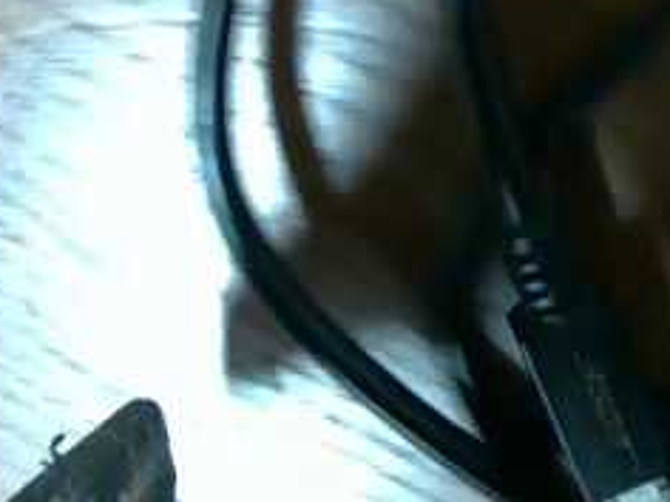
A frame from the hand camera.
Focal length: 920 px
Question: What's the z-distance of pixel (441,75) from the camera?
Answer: 9 centimeters.

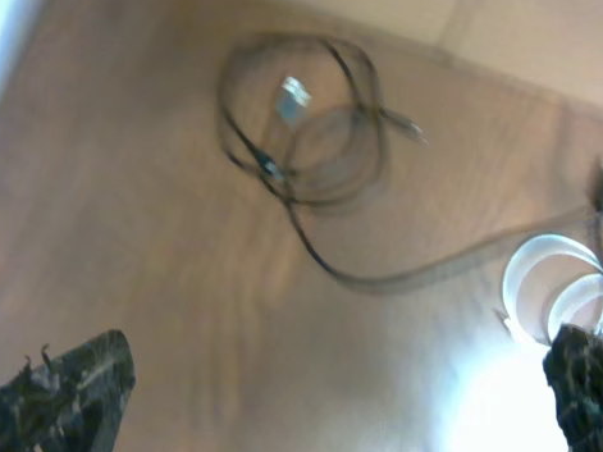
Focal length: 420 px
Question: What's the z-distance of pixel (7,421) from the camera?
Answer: 6 centimeters.

